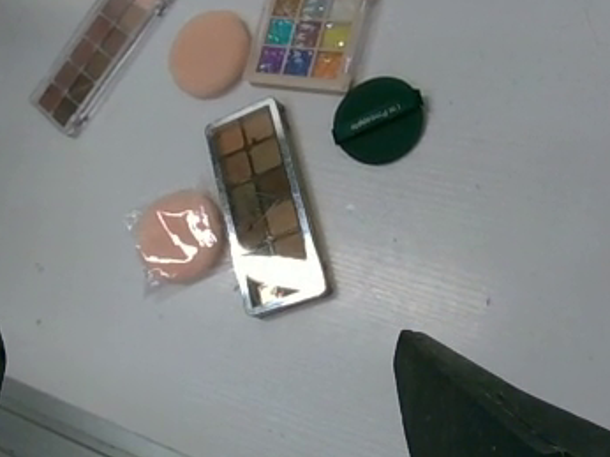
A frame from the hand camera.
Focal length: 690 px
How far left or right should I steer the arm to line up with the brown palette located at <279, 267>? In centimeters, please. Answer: 3.8cm right.
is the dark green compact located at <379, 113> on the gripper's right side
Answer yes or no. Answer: Yes.
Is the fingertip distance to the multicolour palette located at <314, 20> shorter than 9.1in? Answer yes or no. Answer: No.
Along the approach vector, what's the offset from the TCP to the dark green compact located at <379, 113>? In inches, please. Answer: 9.2in.
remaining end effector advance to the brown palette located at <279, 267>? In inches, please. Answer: 7.1in.
